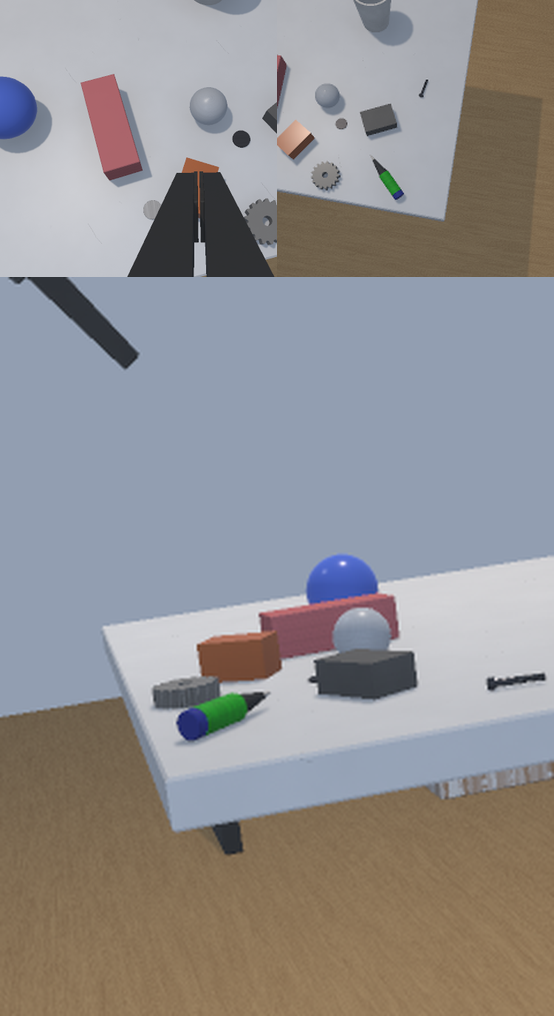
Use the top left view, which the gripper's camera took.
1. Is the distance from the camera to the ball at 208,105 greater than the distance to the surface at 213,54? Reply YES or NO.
NO
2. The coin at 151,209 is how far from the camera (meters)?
about 0.385m
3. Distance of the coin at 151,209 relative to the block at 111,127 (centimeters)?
about 9.7cm
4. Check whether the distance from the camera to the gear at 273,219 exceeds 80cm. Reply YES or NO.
NO
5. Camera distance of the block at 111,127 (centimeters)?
about 38.5cm
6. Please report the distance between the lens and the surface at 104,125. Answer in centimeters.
about 38.6cm
